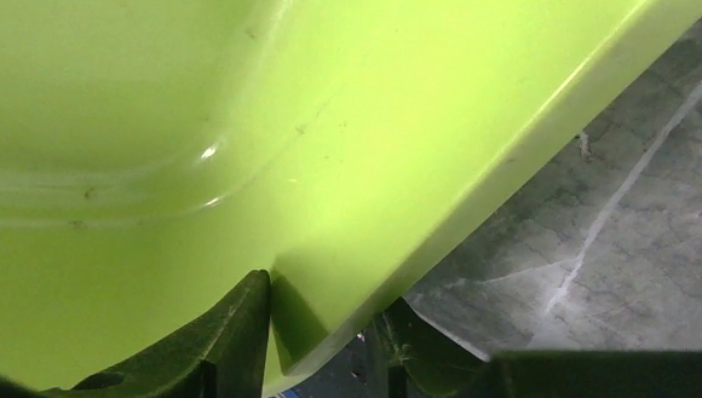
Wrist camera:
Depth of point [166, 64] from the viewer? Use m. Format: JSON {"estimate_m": 0.140}
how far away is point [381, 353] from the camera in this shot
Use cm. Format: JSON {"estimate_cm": 8.8}
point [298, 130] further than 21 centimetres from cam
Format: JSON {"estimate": false}
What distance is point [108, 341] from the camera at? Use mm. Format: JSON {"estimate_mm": 147}
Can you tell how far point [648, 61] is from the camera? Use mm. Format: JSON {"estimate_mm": 74}
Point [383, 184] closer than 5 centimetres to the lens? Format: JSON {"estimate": false}
